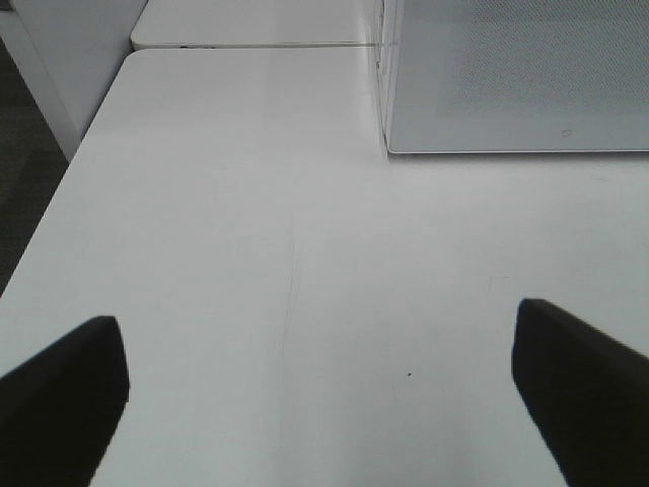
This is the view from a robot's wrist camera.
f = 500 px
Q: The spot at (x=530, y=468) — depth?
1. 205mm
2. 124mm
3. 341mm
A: 3. 341mm
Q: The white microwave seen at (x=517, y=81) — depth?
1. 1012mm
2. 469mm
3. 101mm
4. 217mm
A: 2. 469mm
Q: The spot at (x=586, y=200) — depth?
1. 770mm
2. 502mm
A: 2. 502mm
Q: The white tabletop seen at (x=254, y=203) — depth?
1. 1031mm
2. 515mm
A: 2. 515mm
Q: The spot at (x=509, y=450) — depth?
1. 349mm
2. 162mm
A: 1. 349mm
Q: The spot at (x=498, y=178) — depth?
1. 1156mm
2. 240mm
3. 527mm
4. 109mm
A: 3. 527mm
